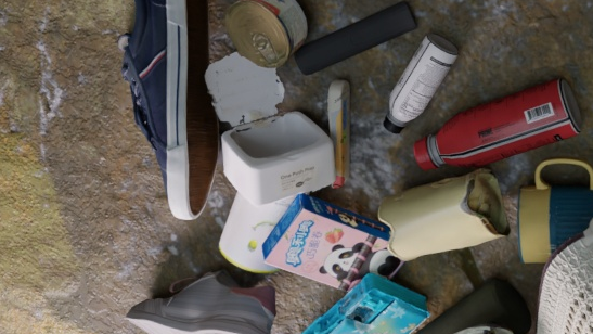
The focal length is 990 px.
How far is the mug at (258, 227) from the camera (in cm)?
116.5
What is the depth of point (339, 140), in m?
1.12
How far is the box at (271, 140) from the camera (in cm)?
112.1
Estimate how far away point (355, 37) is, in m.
1.09
